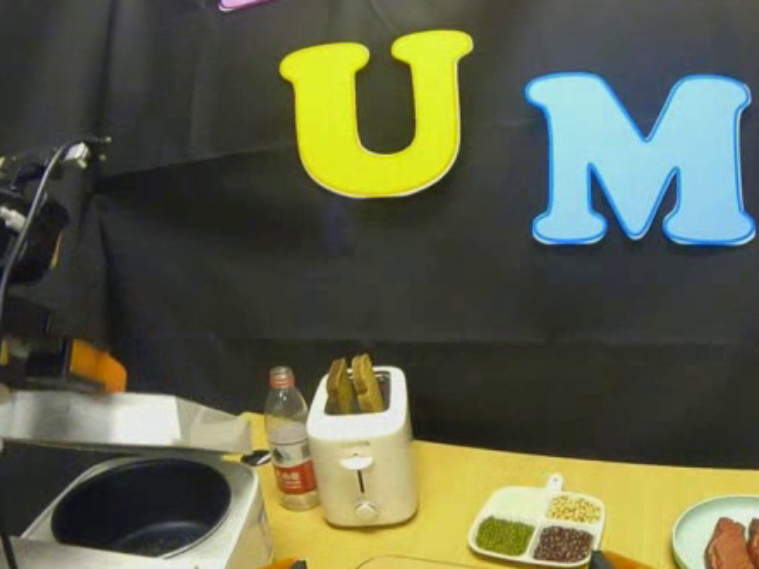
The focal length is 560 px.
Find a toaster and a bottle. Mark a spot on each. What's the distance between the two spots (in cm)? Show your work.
Toaster: at (358, 442), depth ≈ 61.0 cm
Bottle: at (289, 408), depth ≈ 65.9 cm
Offset across the image ≈ 10.0 cm
Depth offset = 65.9 − 61.0 = 4.9 cm
Distance = √(offset across the image² + depth offset²) = √(10.0² + 4.9²) = 11.1 cm
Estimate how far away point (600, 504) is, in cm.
66.7
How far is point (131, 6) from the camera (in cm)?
83.3
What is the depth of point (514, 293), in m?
0.844
